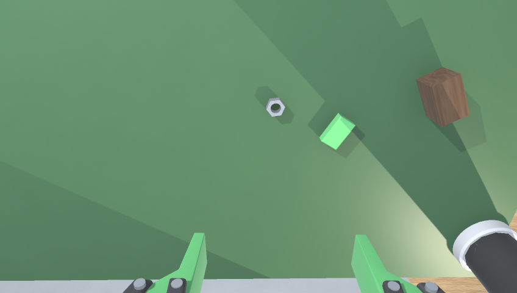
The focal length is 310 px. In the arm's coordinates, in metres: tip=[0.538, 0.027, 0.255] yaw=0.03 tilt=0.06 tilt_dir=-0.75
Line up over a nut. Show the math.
Nut: pixel (278, 111)
Spot straight below the gripper: (260, 104)
Offset right in the image ≈ 0.022 m
Offset up in the image ≈ -0.007 m
Image right, in the arm's axes = (cos(yaw), sin(yaw)) = (cos(0.03), sin(0.03)) = (1.000, 0.030)
Image up, in the arm's axes = (-sin(yaw), cos(yaw)) = (-0.030, 1.000)
Move = offset right × image right + offset up × image up = 0.022 × (1.000, 0.030) + (-0.007) × (-0.030, 1.000) = (0.022, -0.006) m
Target = tip + move = (0.538, 0.027) + (0.022, -0.006) = (0.560, 0.021) m
Distance to move = √(0.022² + (-0.006)²) = 0.023 m
Already lined up (within 0.02 m)? 0.023 ≥ 0.02, so no
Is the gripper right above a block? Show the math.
Block: pixel (337, 131)
Spot straight below the gripper: (260, 104)
Offset right in the image ≈ 0.094 m
Offset up in the image ≈ -0.031 m
Image right, in the arm's axes = (cos(yaw), sin(yaw)) = (cos(0.03), sin(0.03)) = (1.000, 0.030)
Image up, in the arm's axes = (-sin(yaw), cos(yaw)) = (-0.030, 1.000)
Move = offset right × image right + offset up × image up = 0.094 × (1.000, 0.030) + (-0.031) × (-0.030, 1.000) = (0.095, -0.028) m
Target = tip + move = (0.538, 0.027) + (0.095, -0.028) = (0.633, -0.001) m
Distance to move = √(0.095² + (-0.028)²) = 0.099 m
Lined up (within 0.02 m)? 0.099 ≥ 0.02, so no
